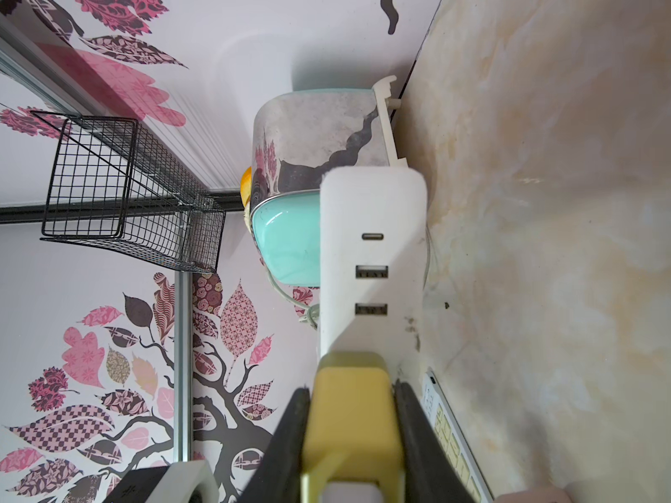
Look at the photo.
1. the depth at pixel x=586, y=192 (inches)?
I'd say 4.8 in.
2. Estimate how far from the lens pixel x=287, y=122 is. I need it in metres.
The depth is 0.318 m.
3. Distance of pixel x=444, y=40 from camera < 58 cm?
yes
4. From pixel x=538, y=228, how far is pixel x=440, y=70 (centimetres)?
Just about 17.5 cm.
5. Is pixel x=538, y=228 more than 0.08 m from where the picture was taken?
yes
